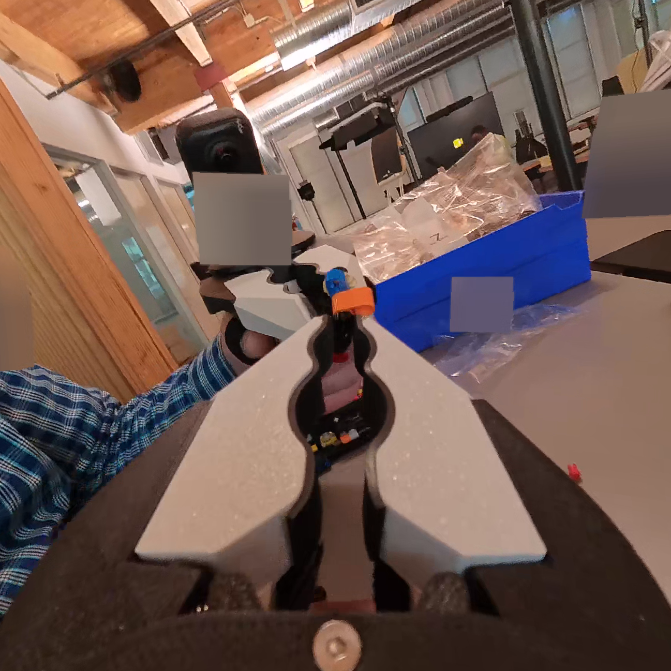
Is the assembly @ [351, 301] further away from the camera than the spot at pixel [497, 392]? No
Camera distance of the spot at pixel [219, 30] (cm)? It's about 481.0 centimeters away.
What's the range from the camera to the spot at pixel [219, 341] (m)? Its depth is about 0.349 meters.
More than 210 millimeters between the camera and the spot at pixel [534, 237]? Yes
